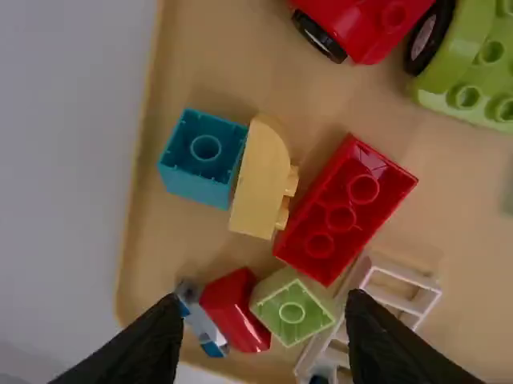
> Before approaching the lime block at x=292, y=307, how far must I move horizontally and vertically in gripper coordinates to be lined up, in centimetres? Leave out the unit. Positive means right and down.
(1.5, 5.1)
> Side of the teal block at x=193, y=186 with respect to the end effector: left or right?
left
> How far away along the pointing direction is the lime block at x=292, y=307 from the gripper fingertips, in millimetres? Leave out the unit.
50
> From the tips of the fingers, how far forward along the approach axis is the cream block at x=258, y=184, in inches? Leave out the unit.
1.9
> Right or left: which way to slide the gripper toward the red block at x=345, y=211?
right
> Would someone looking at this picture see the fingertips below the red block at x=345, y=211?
yes
